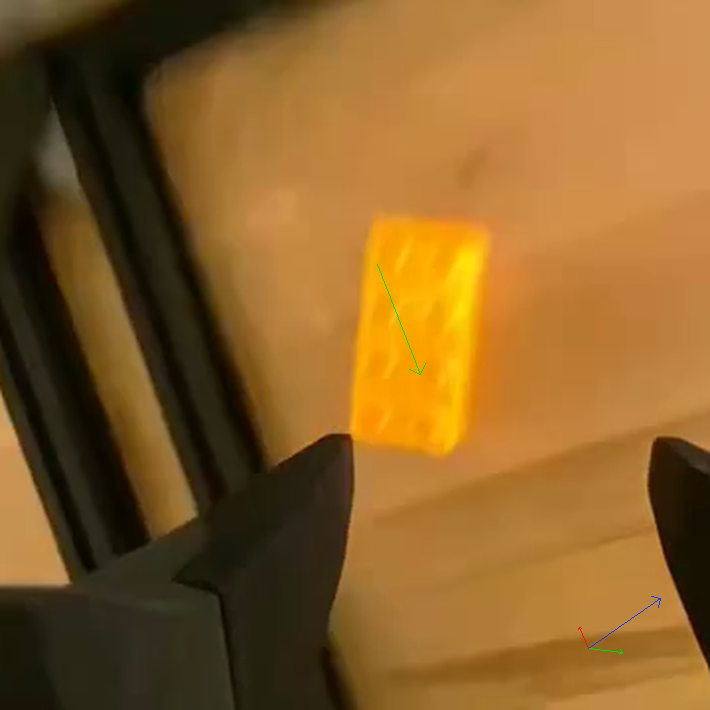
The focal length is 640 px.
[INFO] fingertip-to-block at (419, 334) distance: 8.8 cm
